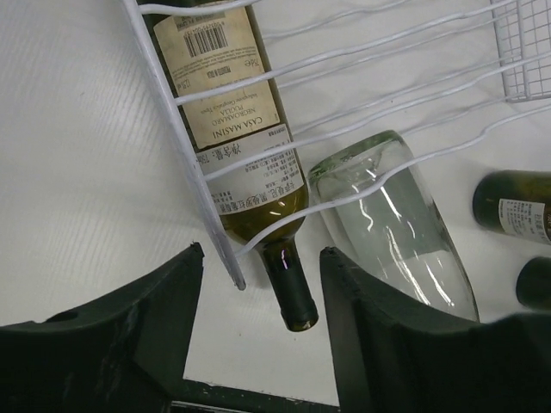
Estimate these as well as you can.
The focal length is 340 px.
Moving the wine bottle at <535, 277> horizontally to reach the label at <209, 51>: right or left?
left
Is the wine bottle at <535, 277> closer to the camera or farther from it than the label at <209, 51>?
farther
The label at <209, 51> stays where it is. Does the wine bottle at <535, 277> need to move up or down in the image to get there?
up
